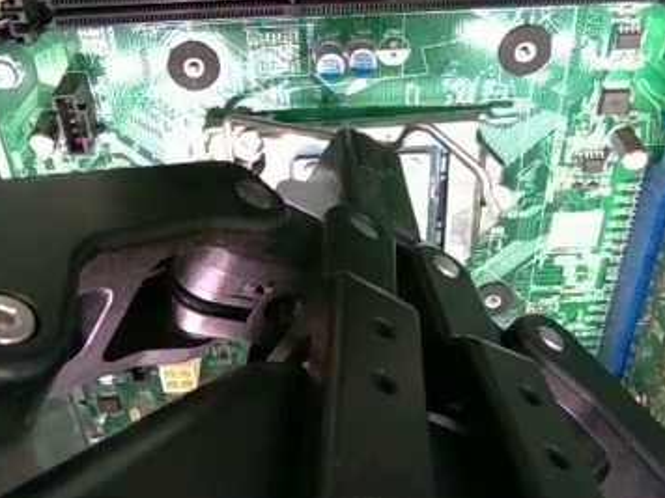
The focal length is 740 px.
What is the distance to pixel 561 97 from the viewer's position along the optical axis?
0.577 feet

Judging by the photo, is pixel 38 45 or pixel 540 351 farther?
pixel 38 45

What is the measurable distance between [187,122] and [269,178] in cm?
2.4

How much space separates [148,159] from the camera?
0.182 meters

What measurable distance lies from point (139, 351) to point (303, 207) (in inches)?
1.54

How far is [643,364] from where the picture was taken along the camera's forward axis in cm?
20.3

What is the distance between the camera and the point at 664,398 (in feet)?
0.626

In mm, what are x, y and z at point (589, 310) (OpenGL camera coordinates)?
(75, -18, -218)

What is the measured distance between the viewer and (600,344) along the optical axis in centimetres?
22.6

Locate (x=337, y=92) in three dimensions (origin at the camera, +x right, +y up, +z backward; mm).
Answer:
(1, 37, -173)

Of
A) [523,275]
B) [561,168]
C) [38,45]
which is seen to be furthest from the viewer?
[523,275]

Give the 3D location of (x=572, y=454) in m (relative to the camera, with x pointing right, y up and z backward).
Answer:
(0.028, -0.024, -0.088)

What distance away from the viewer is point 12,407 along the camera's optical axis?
68 mm

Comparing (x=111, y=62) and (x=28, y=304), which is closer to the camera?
(x=28, y=304)

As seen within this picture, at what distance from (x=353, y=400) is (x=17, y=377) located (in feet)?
0.109

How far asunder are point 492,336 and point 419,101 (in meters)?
0.078

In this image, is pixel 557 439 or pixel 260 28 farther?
pixel 260 28

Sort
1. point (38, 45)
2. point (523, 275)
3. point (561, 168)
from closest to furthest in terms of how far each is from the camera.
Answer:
point (38, 45), point (561, 168), point (523, 275)

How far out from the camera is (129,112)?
17.4 centimetres

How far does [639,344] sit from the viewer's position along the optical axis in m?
0.205

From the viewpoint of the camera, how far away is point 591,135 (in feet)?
0.599

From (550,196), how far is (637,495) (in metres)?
0.103

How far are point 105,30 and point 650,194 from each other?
13.7 cm
